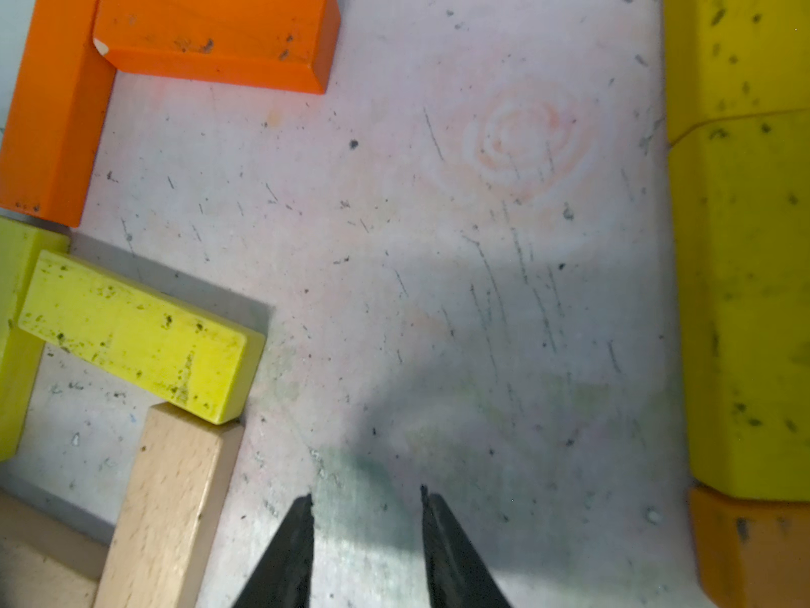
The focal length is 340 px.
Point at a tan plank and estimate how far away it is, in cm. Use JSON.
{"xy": [188, 450], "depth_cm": 11.4}
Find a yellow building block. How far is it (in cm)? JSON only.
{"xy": [154, 340], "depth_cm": 11.8}
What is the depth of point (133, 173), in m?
0.140
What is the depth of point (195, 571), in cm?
11.9
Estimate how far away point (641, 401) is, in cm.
10.0
